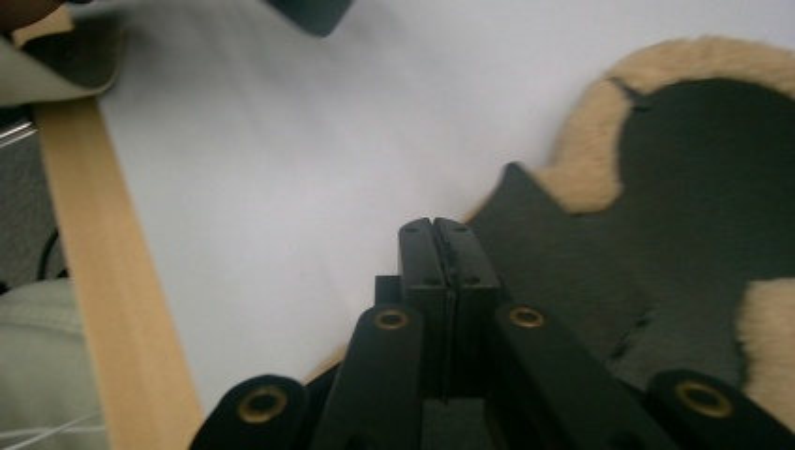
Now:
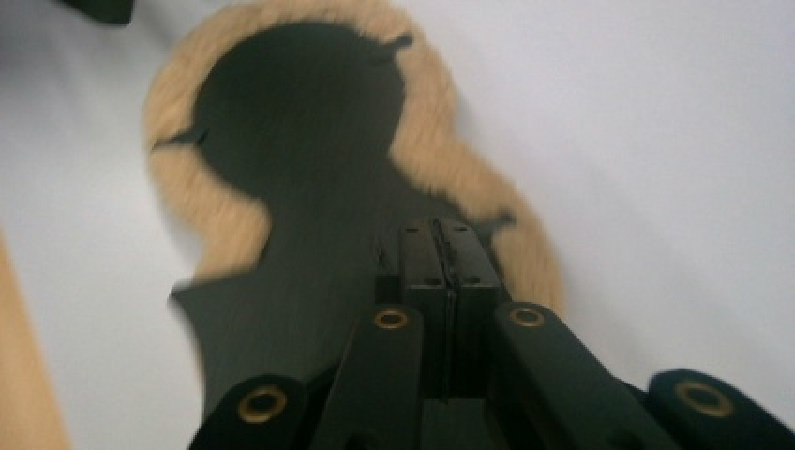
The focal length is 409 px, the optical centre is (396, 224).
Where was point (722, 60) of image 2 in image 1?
out of view
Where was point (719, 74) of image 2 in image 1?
out of view
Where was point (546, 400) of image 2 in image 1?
on the gripper
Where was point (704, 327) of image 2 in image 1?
out of view
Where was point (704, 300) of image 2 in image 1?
out of view
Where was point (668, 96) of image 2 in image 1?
out of view
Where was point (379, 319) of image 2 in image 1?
on the gripper
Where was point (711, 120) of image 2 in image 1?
out of view
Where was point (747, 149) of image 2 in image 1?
out of view
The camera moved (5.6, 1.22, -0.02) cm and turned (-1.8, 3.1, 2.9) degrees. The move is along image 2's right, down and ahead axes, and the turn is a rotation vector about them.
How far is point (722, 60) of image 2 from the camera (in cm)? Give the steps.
Match in image 1: out of view, so can't triangulate
Depth ~ 20.1 cm
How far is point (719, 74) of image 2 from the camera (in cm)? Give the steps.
Match in image 1: out of view, so can't triangulate
Depth ~ 19.9 cm
